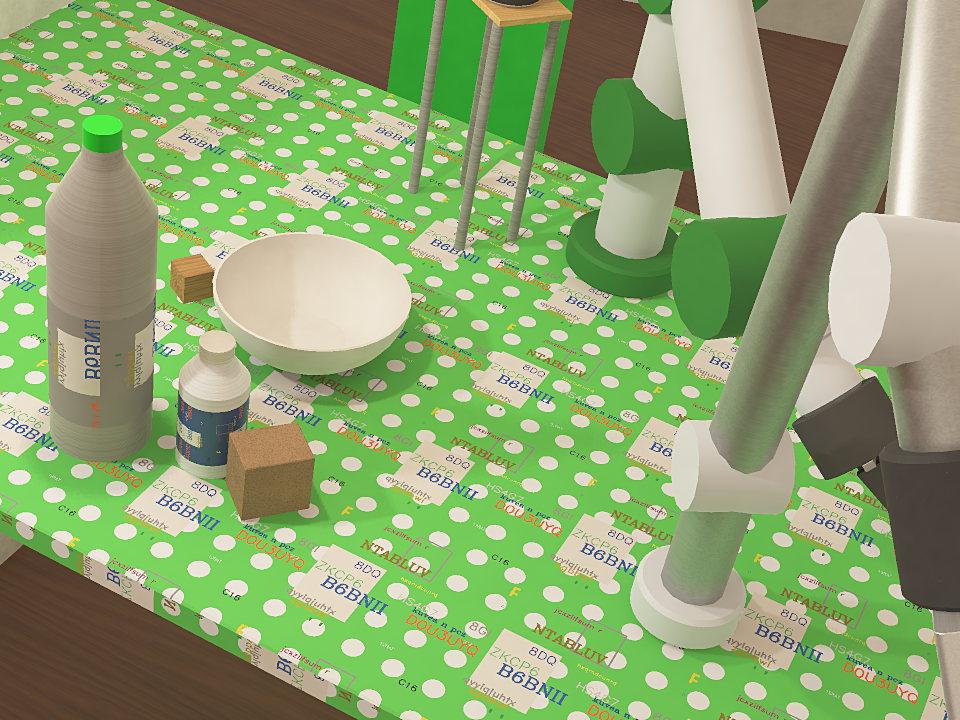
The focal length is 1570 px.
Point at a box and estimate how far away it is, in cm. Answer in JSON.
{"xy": [269, 471], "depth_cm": 130.7}
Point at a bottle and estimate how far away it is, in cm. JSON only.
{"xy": [101, 300], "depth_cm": 125.3}
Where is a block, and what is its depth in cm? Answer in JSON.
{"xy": [191, 278], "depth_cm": 153.6}
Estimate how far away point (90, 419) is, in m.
1.330
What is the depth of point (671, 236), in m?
1.717
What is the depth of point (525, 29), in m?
2.871
